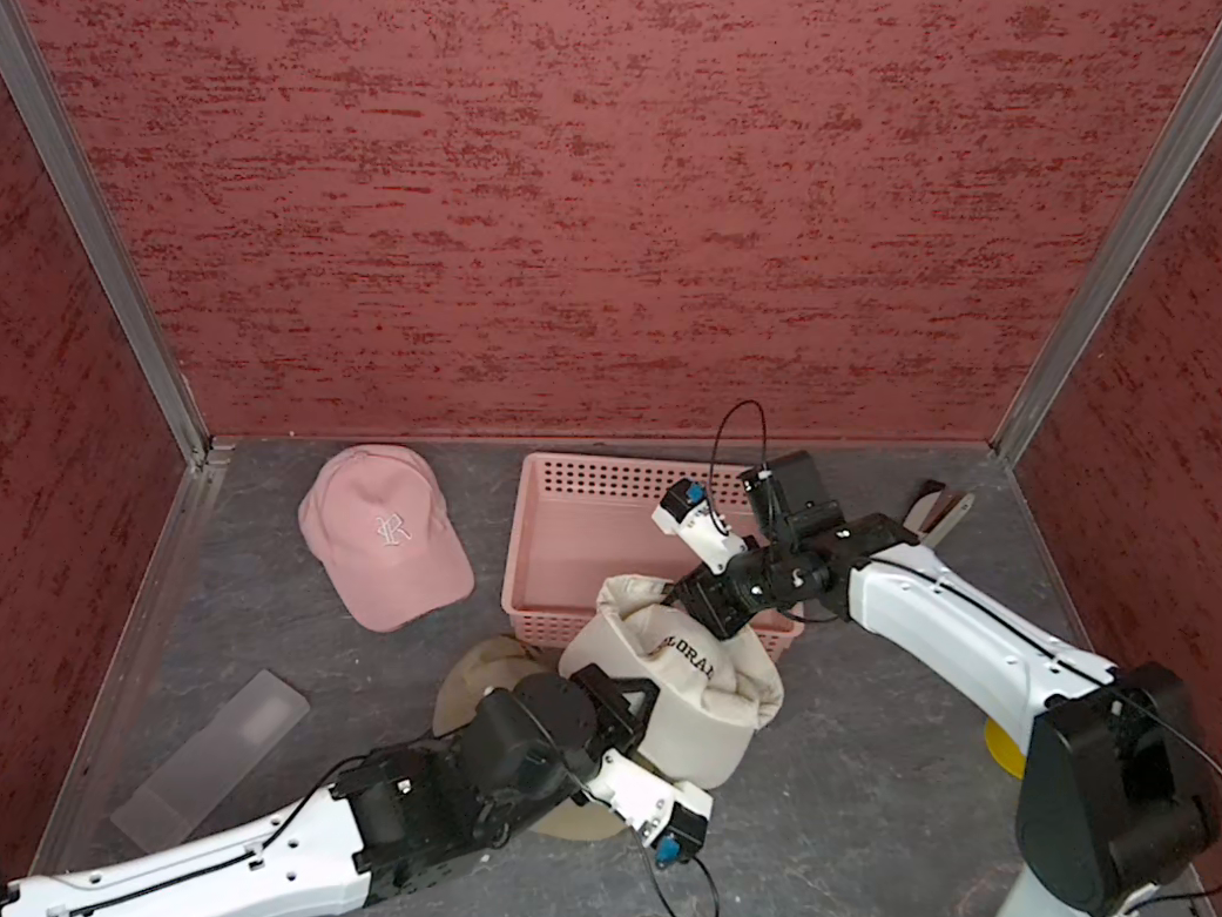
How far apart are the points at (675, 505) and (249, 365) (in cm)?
68.1
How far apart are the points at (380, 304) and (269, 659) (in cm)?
46.2
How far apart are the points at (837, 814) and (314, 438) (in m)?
0.864
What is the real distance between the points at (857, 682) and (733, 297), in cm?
49.8
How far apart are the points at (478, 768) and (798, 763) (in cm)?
52.2
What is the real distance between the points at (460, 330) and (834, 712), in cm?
66.4
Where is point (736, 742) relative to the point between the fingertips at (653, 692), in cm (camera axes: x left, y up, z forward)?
-7.7, -5.2, 3.6
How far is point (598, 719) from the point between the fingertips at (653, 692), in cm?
10.3
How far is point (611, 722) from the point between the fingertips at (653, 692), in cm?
10.7
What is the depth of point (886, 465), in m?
1.216
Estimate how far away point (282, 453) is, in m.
1.224
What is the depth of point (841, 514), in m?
0.723
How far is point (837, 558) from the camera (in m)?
0.647
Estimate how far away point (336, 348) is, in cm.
114.9
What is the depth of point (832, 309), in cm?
109.6
